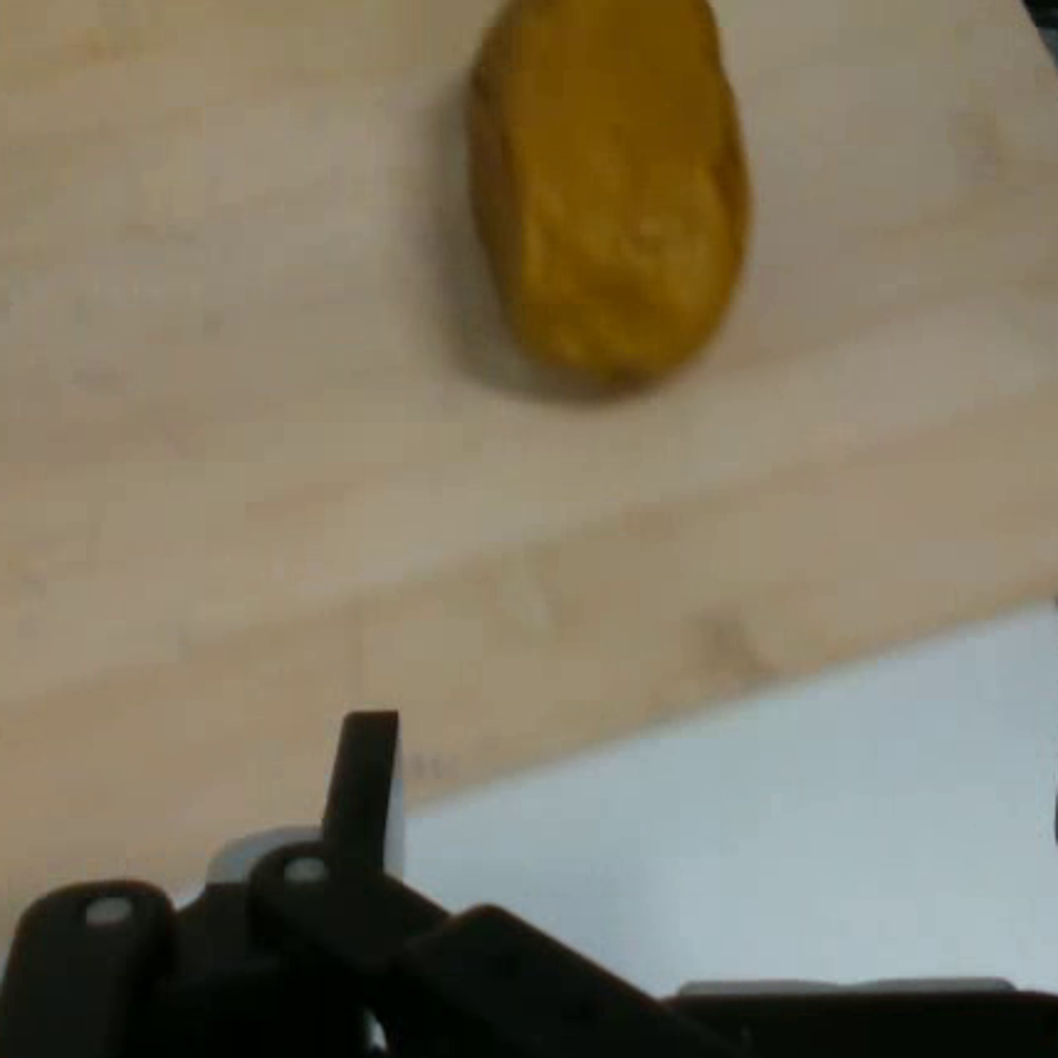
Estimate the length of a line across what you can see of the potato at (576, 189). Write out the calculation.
Actual span ≈ 5.9 cm
Edges: (471, 195), (748, 181)
Apparent span = √((748 - 471)² + (195 - 181)²) = 277 px
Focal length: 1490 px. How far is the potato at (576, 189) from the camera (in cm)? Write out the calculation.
Depth = focal length × actual span / apparent span = 1490 × 5.9 / 277 = 31.7 cm
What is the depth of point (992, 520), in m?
0.323
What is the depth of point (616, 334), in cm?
31.2
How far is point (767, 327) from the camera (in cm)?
33.8
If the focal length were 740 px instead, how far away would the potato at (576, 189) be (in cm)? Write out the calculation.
Depth = focal length × actual span / apparent span = 740 × 5.9 / 277 = 15.8 cm
